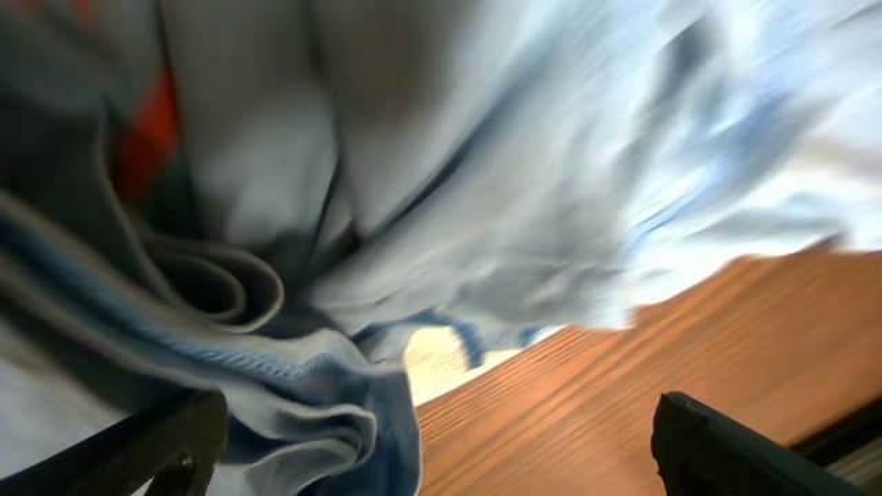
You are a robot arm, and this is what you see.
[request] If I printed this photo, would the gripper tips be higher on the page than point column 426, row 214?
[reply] no
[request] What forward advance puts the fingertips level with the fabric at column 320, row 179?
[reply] ~0.03 metres
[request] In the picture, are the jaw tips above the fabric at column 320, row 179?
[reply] no
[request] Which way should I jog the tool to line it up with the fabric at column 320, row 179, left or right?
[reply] left
